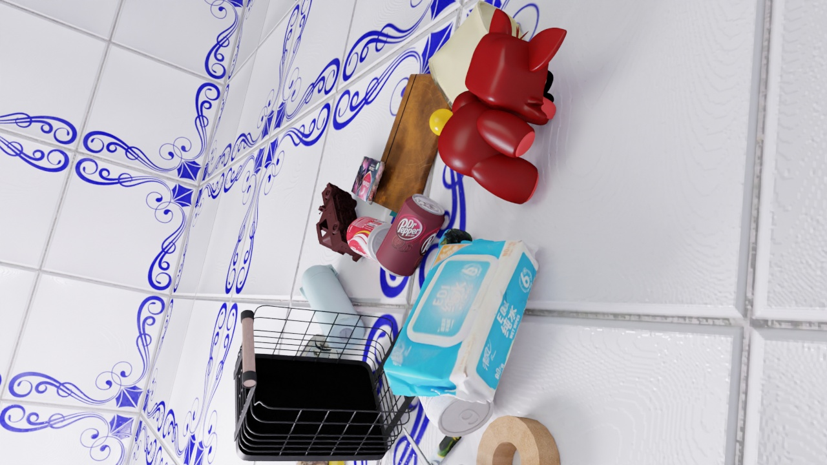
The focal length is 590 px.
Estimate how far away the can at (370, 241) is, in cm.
95.8
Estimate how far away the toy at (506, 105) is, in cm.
69.5
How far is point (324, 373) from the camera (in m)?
0.729
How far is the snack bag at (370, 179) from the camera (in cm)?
105.9
